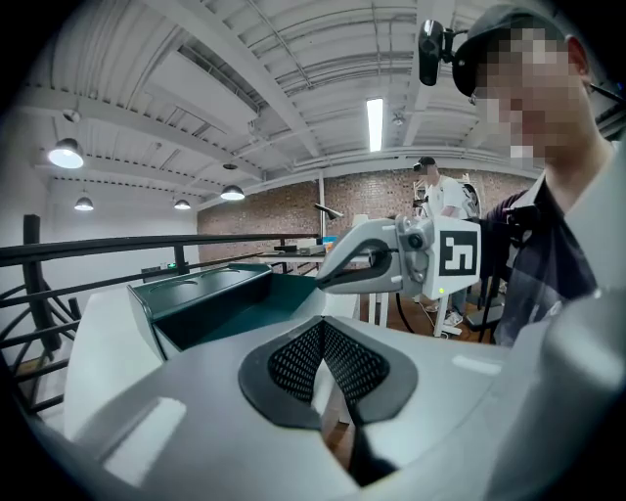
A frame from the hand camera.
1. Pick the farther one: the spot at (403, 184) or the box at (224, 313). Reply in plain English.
The farther one is the spot at (403, 184).
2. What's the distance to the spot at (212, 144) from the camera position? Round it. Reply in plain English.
I'd estimate 2.5 m.
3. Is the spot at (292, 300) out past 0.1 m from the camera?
Yes.
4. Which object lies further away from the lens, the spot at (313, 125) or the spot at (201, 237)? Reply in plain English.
The spot at (313, 125), I'd say.
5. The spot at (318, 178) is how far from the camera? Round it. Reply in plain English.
Maybe 4.0 m.
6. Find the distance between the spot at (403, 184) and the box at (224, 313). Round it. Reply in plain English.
Approximately 4.5 m.
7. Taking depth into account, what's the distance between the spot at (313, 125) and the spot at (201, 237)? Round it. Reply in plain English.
Around 2.9 m, point to point.
